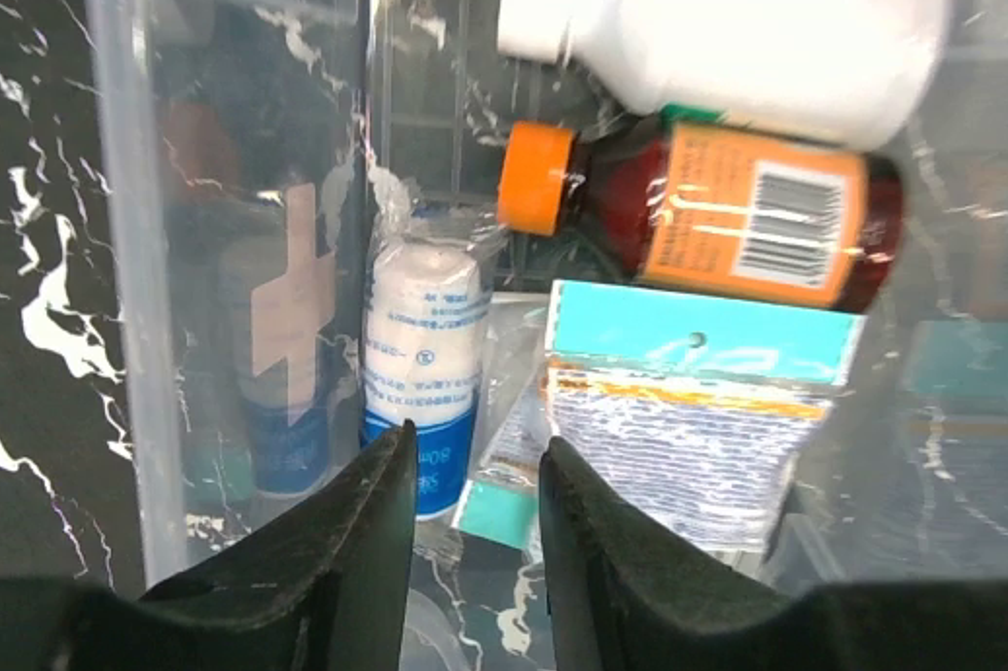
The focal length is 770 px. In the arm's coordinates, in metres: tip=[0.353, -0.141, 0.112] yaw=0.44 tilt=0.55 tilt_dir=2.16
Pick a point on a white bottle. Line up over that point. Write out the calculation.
White bottle: at (754, 6)
Where the gripper would land: (503, 332)
Gap right in the picture ≈ 0.057 m
Gap up in the picture ≈ 0.085 m
Picture right, in the arm's axes = (cos(yaw), sin(yaw)) = (cos(0.44), sin(0.44)) = (0.905, 0.426)
Picture up, in the arm's axes = (-sin(yaw), cos(yaw)) = (-0.426, 0.905)
Move = gap right × picture right + gap up × picture up = 0.057 × (0.905, 0.426) + 0.085 × (-0.426, 0.905) = (0.015, 0.101) m
Goal = tip + move = (0.353, -0.141) + (0.015, 0.101) = (0.368, -0.040) m
Distance to move = √(0.015² + 0.101²) = 0.102 m
Already lined up (within 0.02 m)? 0.102 ≥ 0.02, so no
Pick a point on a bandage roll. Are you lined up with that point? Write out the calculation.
Bandage roll: at (419, 368)
Where the gripper would land: (503, 332)
Gap right in the picture ≈ -0.022 m
Gap up in the picture ≈ -0.006 m
Picture right, in the arm's axes = (cos(yaw), sin(yaw)) = (cos(0.44), sin(0.44)) = (0.905, 0.426)
Picture up, in the arm's axes = (-sin(yaw), cos(yaw)) = (-0.426, 0.905)
Move = gap right × picture right + gap up × picture up = -0.022 × (0.905, 0.426) + (-0.006) × (-0.426, 0.905) = (-0.017, -0.015) m
Goal = tip + move = (0.353, -0.141) + (-0.017, -0.015) = (0.336, -0.156) m
Distance to move = √((-0.017)² + (-0.015)²) = 0.023 m
Lined up (within 0.02 m)? 0.023 ≥ 0.02, so no
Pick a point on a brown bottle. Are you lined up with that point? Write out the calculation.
Brown bottle: at (734, 230)
Where the gripper would land: (503, 332)
Gap right in the picture ≈ 0.057 m
Gap up in the picture ≈ 0.035 m
Picture right, in the arm's axes = (cos(yaw), sin(yaw)) = (cos(0.44), sin(0.44)) = (0.905, 0.426)
Picture up, in the arm's axes = (-sin(yaw), cos(yaw)) = (-0.426, 0.905)
Move = gap right × picture right + gap up × picture up = 0.057 × (0.905, 0.426) + 0.035 × (-0.426, 0.905) = (0.037, 0.056) m
Goal = tip + move = (0.353, -0.141) + (0.037, 0.056) = (0.390, -0.085) m
Distance to move = √(0.037² + 0.056²) = 0.067 m
Lined up (within 0.02 m)? 0.067 ≥ 0.02, so no
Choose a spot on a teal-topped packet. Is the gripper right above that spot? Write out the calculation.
Teal-topped packet: at (689, 415)
Where the gripper would land: (503, 332)
Gap right in the picture ≈ 0.051 m
Gap up in the picture ≈ -0.015 m
Picture right, in the arm's axes = (cos(yaw), sin(yaw)) = (cos(0.44), sin(0.44)) = (0.905, 0.426)
Picture up, in the arm's axes = (-sin(yaw), cos(yaw)) = (-0.426, 0.905)
Move = gap right × picture right + gap up × picture up = 0.051 × (0.905, 0.426) + (-0.015) × (-0.426, 0.905) = (0.053, 0.008) m
Goal = tip + move = (0.353, -0.141) + (0.053, 0.008) = (0.406, -0.133) m
Distance to move = √(0.053² + 0.008²) = 0.054 m
Lined up (within 0.02 m)? 0.054 ≥ 0.02, so no
